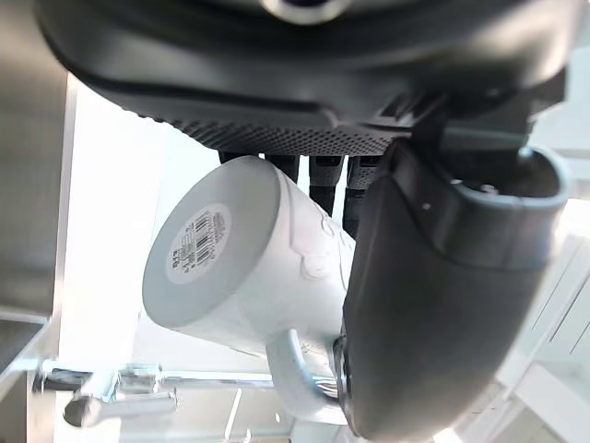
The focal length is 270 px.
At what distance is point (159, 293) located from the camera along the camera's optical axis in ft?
0.292

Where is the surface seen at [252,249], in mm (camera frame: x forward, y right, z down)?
(77, -16, 4)

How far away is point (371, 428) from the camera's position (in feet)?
0.236

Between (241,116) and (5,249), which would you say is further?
(5,249)

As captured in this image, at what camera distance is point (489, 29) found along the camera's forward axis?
3.6 cm

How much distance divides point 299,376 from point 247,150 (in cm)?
7.4

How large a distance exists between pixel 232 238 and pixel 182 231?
28 millimetres

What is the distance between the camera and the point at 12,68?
236mm

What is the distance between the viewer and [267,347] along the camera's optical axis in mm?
89

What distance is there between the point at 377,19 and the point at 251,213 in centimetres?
5.8

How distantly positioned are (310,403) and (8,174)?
0.355 metres

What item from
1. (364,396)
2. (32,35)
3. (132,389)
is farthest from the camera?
(132,389)

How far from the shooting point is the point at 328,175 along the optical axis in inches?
5.03

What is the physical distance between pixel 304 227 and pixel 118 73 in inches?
2.15

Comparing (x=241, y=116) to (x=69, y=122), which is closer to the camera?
(x=241, y=116)

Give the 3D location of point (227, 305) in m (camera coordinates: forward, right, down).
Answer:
(0.074, -0.022, 0.019)

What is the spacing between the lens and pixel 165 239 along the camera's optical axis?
10.3 centimetres

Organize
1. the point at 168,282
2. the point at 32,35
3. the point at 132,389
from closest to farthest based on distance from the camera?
the point at 168,282 → the point at 32,35 → the point at 132,389

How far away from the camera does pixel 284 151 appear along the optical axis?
0.093 metres

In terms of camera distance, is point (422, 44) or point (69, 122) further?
point (69, 122)

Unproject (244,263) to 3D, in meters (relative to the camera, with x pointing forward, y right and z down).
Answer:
(0.075, -0.017, 0.008)

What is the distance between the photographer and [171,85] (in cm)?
4.7

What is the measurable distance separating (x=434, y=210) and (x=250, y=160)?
0.069 meters
